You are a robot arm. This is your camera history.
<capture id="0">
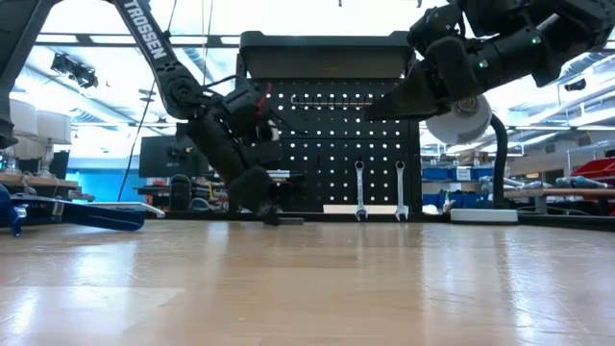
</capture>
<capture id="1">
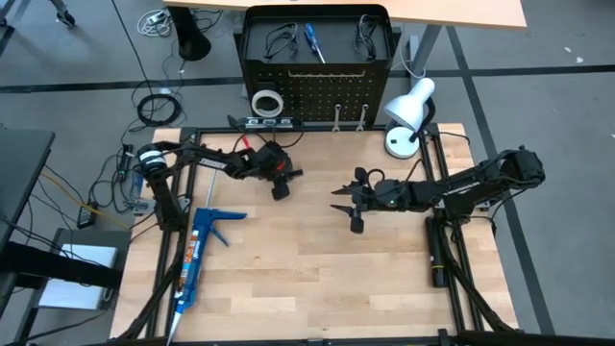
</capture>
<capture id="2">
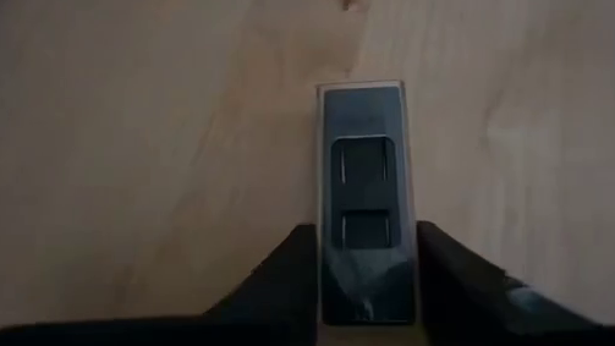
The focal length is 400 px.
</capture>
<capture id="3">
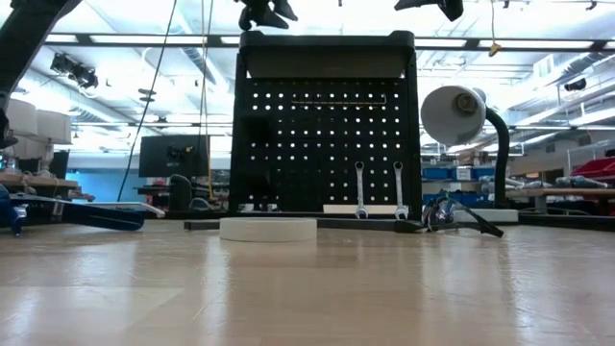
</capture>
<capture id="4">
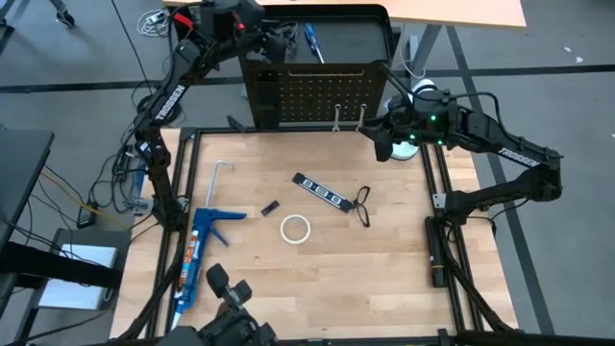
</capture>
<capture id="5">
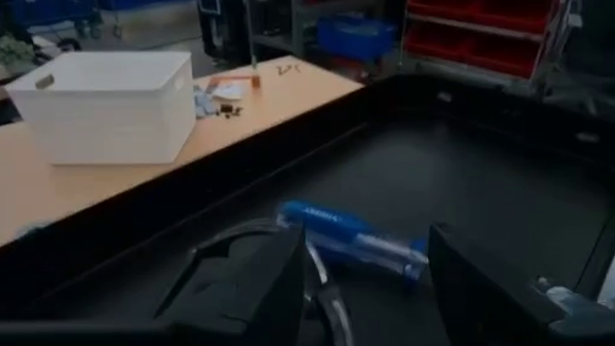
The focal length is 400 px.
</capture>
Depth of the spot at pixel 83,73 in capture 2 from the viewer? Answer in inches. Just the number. 5.6
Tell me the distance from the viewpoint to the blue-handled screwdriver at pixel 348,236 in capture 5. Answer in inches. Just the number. 8.7
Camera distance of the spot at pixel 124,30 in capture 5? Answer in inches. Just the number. 160.1
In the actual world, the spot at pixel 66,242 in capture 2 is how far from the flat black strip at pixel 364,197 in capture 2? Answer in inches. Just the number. 3.6
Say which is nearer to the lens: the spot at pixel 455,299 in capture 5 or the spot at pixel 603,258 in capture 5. spot at pixel 455,299 in capture 5
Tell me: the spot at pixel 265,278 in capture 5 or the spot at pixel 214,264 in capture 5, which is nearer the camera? spot at pixel 265,278 in capture 5
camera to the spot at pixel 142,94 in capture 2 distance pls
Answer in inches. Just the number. 5.3
